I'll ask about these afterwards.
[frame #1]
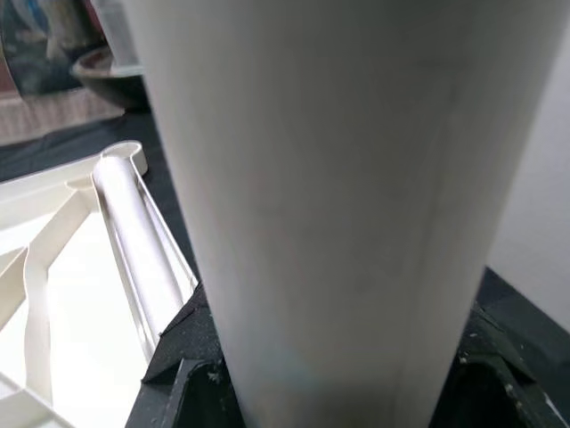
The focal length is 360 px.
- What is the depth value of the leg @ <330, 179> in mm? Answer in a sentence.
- The distance from the camera to the leg @ <330, 179> is 44 mm.
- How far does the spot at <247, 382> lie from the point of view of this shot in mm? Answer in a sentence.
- The range from the camera to the spot at <247, 382> is 61 mm.
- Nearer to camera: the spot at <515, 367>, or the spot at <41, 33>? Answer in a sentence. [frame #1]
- Of the spot at <41, 33> and the spot at <515, 367>, the one nearer the lens is the spot at <515, 367>.
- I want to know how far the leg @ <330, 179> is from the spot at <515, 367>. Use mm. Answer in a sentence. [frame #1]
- From the leg @ <330, 179> to the spot at <515, 367> it is 48 mm.
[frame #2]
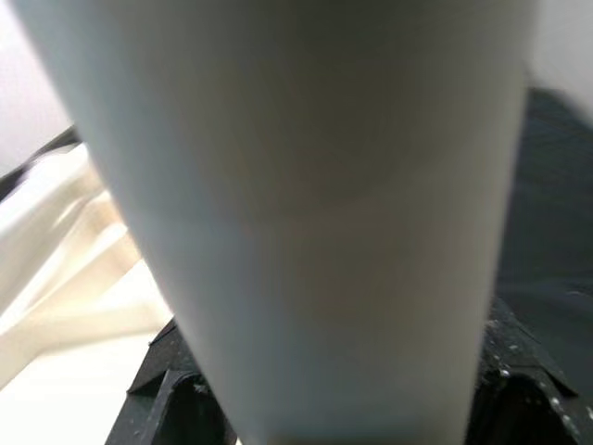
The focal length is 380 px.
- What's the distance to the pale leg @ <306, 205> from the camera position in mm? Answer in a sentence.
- The photo places the pale leg @ <306, 205> at a depth of 45 mm.
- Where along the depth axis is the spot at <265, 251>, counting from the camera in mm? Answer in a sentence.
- The spot at <265, 251> appears at a camera distance of 48 mm.
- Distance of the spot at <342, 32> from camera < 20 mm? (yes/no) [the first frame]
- No.
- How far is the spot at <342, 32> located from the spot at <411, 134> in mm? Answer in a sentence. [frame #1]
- The Euclidean distance from the spot at <342, 32> to the spot at <411, 134> measures 14 mm.
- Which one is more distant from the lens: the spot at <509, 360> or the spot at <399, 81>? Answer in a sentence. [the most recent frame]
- Of the pair the spot at <509, 360> and the spot at <399, 81>, the one farther out is the spot at <509, 360>.
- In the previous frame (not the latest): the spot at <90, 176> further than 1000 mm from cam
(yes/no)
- No.
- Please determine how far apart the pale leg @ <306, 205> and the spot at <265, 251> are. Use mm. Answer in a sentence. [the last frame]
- Taking depth into account, the pale leg @ <306, 205> and the spot at <265, 251> are 8 mm apart.
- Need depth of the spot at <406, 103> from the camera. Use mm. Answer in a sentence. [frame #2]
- The distance from the camera to the spot at <406, 103> is 41 mm.
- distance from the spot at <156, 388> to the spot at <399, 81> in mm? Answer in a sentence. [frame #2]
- The straight-line distance between the spot at <156, 388> and the spot at <399, 81> is 60 mm.
